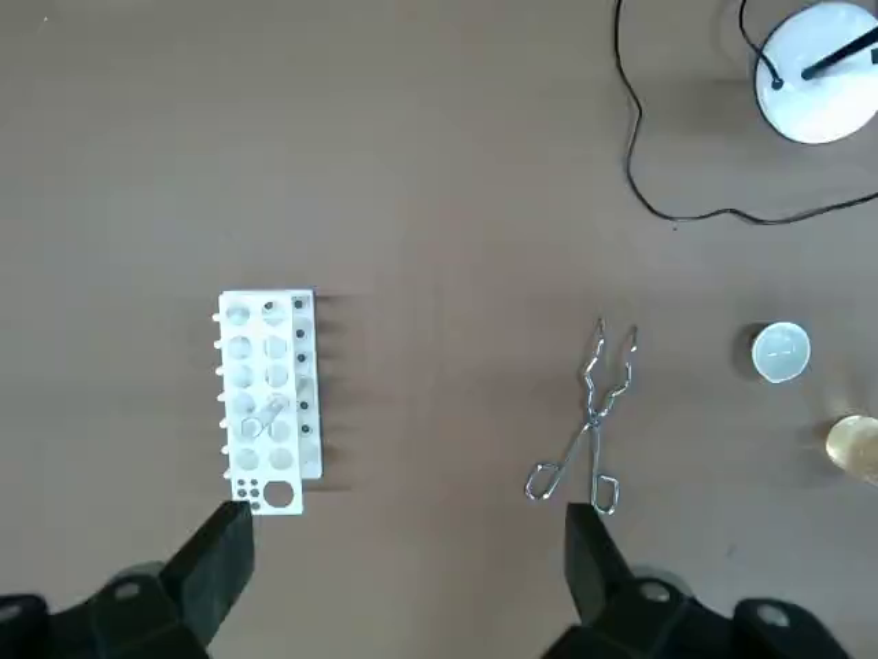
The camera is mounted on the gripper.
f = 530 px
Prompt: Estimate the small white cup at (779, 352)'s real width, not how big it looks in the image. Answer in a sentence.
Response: The estimated width of the small white cup at (779, 352) is 66 millimetres.

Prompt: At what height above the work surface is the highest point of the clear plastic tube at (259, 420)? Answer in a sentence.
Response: Measured up from the work surface, the highest point of the clear plastic tube at (259, 420) is at 98 millimetres.

